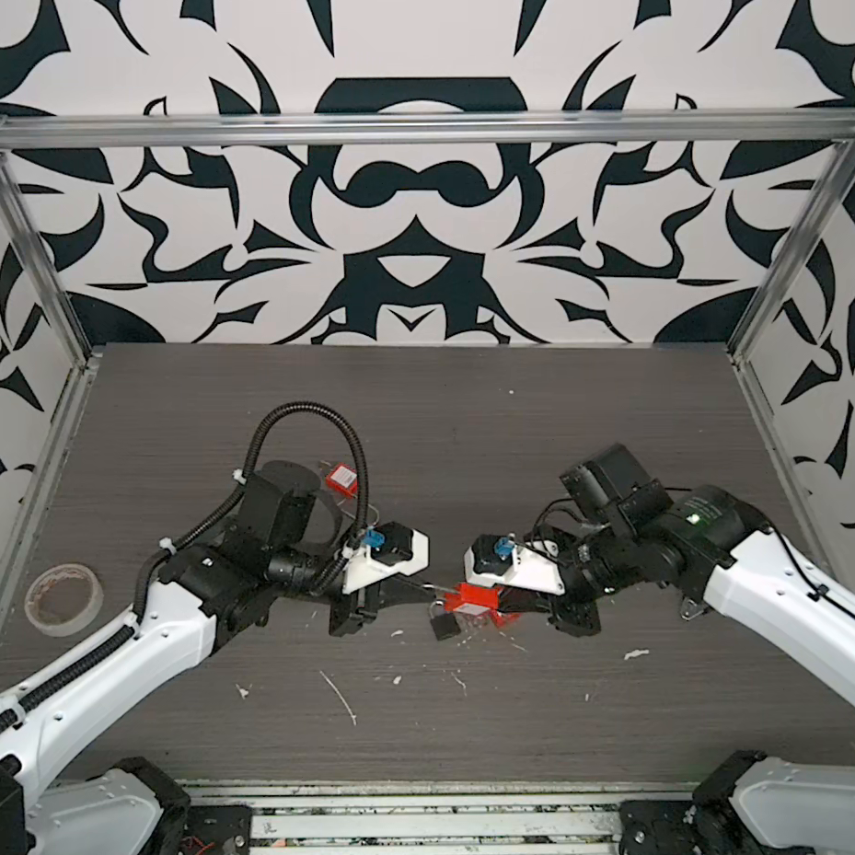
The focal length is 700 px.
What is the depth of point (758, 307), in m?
1.197
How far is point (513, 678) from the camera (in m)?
0.879
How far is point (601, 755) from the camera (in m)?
0.821
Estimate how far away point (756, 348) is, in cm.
126.4
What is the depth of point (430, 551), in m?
0.638
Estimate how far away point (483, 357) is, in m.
1.260
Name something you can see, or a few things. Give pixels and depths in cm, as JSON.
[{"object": "tape roll", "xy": [96, 594], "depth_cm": 92.7}]
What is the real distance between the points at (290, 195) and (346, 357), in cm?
31.4
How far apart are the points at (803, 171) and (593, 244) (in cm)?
30.7
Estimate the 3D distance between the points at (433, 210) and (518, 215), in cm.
13.6
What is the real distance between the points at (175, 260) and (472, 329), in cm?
52.3
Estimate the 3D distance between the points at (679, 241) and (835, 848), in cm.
86.0
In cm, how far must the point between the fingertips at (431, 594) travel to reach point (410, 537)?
12.4
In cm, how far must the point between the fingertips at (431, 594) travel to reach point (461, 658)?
21.0
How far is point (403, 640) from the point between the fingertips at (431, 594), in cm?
21.1
